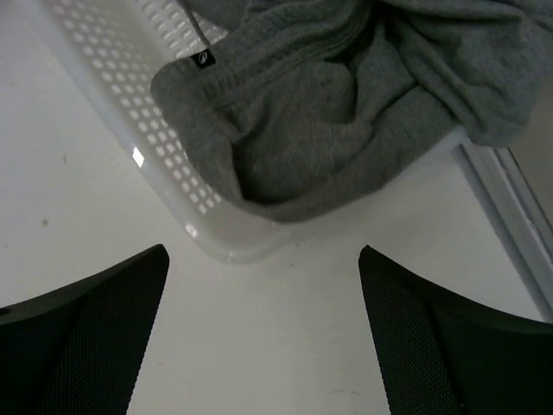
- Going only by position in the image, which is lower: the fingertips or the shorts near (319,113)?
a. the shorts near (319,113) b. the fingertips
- b
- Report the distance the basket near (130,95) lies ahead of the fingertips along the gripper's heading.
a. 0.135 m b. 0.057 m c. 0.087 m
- a
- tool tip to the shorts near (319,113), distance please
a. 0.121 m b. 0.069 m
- a
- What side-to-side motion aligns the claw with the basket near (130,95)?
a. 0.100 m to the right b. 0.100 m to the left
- b
